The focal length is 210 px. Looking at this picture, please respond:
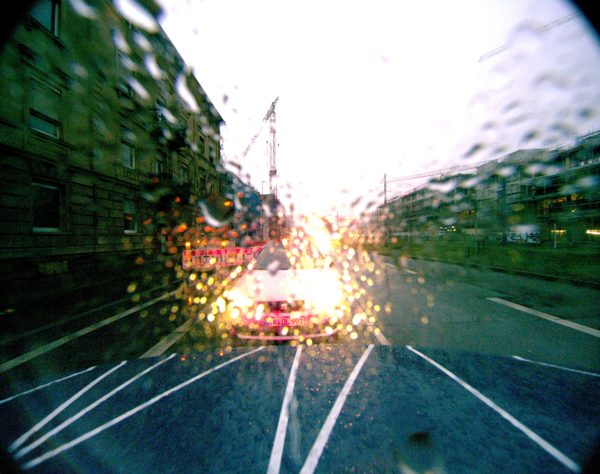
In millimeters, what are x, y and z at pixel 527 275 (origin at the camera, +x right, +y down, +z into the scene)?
(7591, 1208, 7063)

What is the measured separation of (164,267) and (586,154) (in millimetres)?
65788

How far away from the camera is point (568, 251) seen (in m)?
18.3

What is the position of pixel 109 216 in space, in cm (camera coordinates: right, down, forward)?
(-927, -108, 1021)

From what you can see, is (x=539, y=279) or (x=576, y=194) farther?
(x=576, y=194)

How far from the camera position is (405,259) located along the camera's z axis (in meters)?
12.7

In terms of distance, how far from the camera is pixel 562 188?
37.7 meters

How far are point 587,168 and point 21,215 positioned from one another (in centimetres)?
6266

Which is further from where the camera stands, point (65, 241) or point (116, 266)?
point (116, 266)

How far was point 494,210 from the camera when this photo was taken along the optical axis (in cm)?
5090

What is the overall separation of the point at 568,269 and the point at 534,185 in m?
49.4

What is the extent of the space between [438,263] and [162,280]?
42.4 feet

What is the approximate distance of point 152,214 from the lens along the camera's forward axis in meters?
13.1

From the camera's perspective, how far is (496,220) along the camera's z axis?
50520 millimetres

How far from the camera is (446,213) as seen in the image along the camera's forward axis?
65872 millimetres

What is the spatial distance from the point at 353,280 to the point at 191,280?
773 cm

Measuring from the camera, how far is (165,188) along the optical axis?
13.0 m

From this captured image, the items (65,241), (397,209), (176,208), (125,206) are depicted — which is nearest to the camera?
(65,241)

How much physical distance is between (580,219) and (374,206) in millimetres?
37926

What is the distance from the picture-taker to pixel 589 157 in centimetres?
3950

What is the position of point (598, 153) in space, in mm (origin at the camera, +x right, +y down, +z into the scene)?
(52158, -15125, 37007)

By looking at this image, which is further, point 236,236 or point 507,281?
point 236,236

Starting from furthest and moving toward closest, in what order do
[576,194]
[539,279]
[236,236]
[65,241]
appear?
[576,194] → [236,236] → [65,241] → [539,279]
